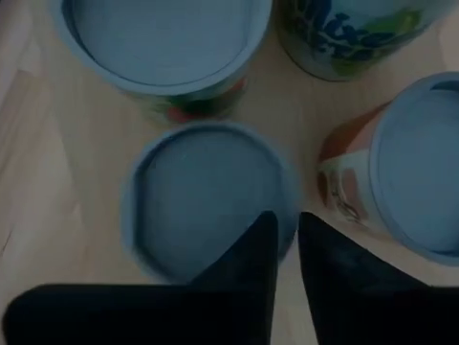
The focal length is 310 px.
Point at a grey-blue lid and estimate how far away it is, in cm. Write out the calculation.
Pixel: (457, 168)
Endpoints: (458, 72), (458, 264)
Span in the image = 264 - 72 = 192 px
True span ≈ 6.4 cm
Depth = focal length · true span / span in the image = 310 · 6.4 / 192 = 10.3 cm
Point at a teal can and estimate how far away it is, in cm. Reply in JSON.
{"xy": [340, 34], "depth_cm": 11.2}
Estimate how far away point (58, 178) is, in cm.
27.0
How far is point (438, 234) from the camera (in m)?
0.10
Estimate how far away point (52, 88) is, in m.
0.14
